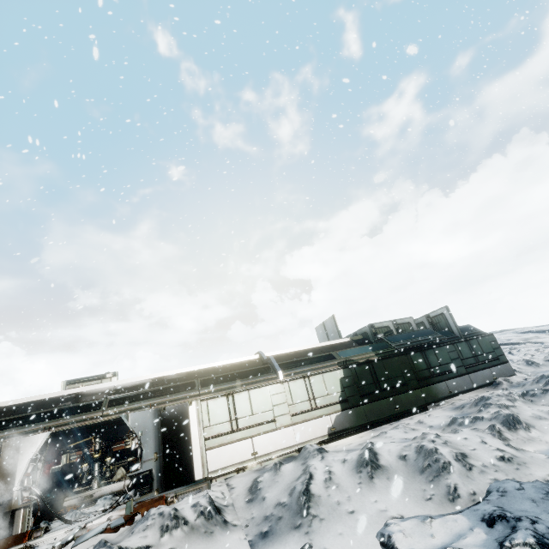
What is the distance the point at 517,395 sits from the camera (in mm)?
11672

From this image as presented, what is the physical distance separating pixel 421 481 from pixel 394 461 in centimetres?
106

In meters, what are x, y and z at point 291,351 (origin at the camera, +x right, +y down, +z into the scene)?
(1.00, 4.60, 16.45)

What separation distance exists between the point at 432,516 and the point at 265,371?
945 centimetres

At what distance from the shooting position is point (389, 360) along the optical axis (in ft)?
47.3

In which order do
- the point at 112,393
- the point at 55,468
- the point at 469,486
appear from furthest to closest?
the point at 55,468 → the point at 112,393 → the point at 469,486

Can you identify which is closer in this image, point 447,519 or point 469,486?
point 447,519

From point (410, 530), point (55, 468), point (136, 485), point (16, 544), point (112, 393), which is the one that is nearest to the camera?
point (410, 530)

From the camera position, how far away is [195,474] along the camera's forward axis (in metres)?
10.2

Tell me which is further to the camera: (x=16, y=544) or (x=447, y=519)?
(x=16, y=544)

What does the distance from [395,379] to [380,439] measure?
14.4 ft

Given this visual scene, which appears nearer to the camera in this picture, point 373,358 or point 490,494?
point 490,494

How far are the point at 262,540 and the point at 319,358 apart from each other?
13039mm

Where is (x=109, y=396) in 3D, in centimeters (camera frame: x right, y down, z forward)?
(-684, 506, 1137)

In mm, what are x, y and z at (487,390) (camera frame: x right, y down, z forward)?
(11855, 6464, 15266)

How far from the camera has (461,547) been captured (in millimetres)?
4688

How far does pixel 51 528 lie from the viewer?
832cm

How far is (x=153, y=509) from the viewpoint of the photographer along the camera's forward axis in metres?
7.24

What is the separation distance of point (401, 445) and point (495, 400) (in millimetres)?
5643

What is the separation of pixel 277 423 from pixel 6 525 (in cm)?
890

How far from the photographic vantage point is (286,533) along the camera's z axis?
6.44 metres

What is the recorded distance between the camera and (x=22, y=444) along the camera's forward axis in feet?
29.1

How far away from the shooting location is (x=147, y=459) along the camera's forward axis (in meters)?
9.59
